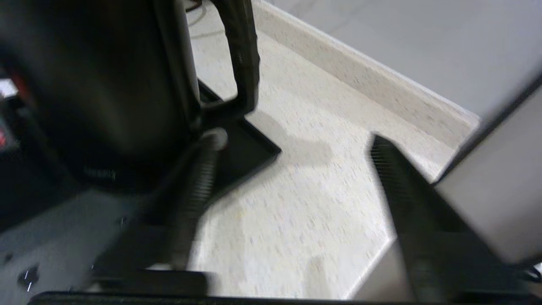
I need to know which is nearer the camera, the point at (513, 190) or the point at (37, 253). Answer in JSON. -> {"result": "point at (37, 253)"}
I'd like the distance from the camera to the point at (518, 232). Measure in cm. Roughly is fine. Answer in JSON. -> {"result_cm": 32}
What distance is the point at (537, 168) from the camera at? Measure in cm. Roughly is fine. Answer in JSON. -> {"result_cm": 28}
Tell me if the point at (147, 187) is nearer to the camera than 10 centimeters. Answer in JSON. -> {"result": false}
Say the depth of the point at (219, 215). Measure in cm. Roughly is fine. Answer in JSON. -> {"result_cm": 26}
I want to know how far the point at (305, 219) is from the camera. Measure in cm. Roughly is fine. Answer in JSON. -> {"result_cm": 26}
